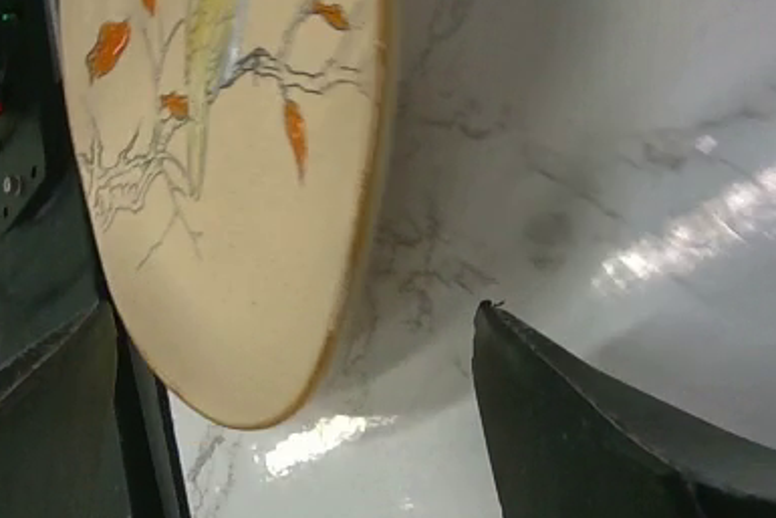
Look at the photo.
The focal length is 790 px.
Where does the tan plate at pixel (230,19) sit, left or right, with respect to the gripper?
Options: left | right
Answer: left
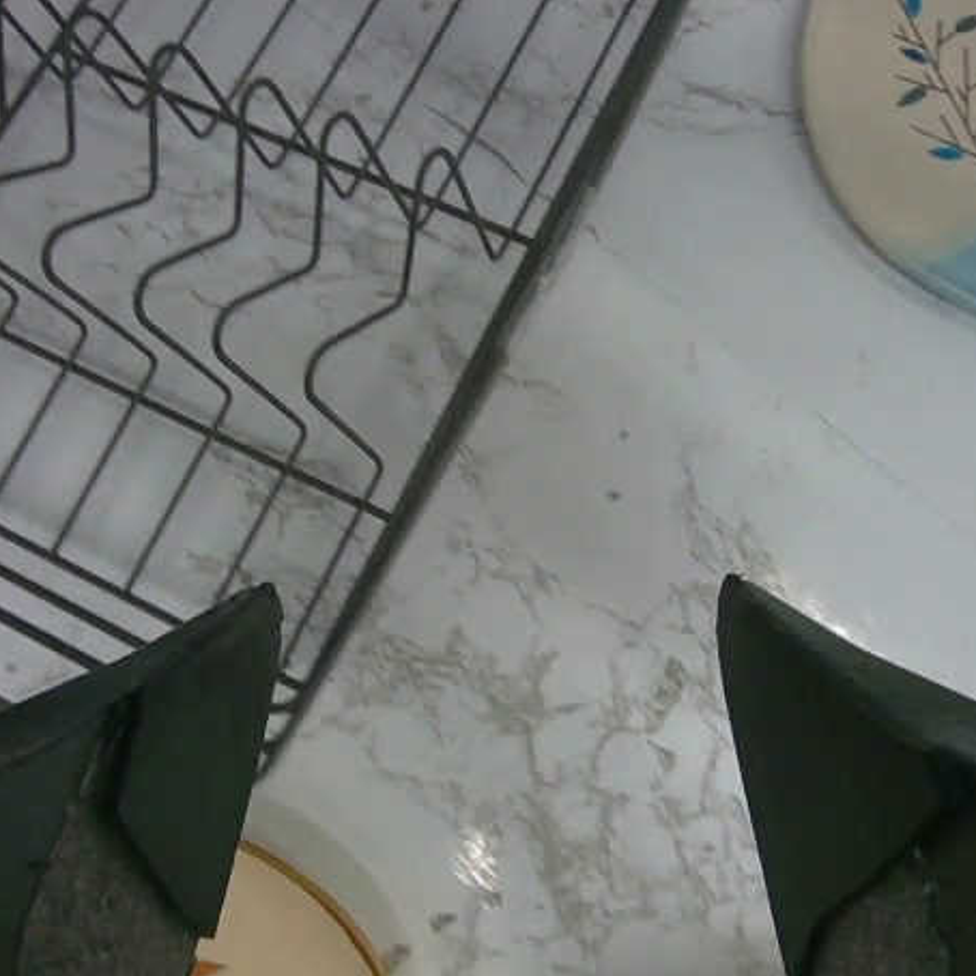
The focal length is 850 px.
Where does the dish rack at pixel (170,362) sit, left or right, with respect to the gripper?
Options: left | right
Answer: left
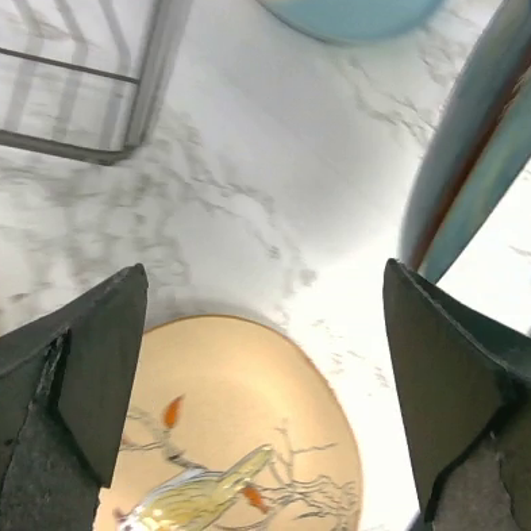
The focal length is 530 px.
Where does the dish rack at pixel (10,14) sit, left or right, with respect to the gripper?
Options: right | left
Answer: left
